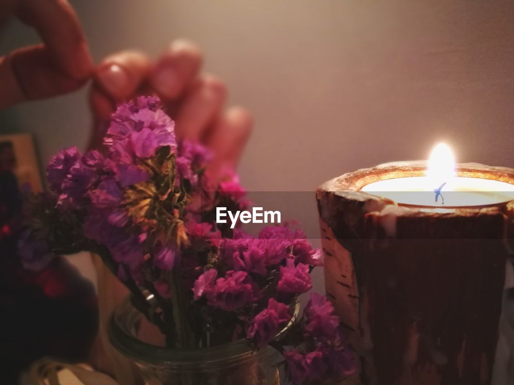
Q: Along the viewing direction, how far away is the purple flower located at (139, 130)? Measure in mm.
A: 174 mm
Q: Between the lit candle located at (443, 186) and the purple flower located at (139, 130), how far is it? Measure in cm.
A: 7.8 cm
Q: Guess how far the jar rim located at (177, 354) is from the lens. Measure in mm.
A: 187 mm
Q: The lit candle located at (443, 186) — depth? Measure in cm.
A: 19.4 cm
